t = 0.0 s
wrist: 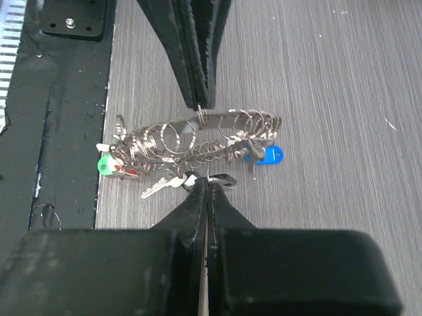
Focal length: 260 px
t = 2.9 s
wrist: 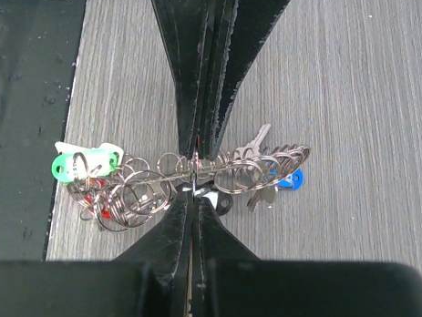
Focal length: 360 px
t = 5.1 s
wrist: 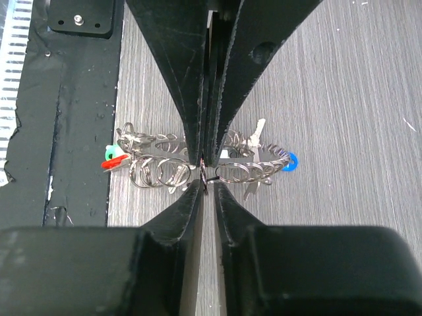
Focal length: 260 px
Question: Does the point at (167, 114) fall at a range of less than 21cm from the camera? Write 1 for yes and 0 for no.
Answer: 0

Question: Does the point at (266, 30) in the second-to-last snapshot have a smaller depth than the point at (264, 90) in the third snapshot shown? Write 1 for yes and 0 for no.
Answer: 1

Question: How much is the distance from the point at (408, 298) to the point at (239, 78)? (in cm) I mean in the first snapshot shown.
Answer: 32.6cm

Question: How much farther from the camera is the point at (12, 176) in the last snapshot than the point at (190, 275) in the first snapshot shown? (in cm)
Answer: 20.2cm

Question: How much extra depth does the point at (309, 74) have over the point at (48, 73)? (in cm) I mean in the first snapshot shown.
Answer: 6.0cm

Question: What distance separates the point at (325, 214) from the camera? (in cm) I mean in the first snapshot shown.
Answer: 30.2cm

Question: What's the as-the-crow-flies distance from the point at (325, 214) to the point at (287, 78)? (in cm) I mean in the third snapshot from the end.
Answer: 18.0cm

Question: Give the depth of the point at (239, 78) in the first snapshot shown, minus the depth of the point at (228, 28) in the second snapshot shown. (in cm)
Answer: 23.1cm

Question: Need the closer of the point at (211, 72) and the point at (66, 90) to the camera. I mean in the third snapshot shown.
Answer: the point at (211, 72)

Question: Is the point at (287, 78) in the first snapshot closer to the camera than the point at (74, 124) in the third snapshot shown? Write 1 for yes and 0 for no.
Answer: 0

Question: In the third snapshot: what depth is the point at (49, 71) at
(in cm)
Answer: 28.5cm

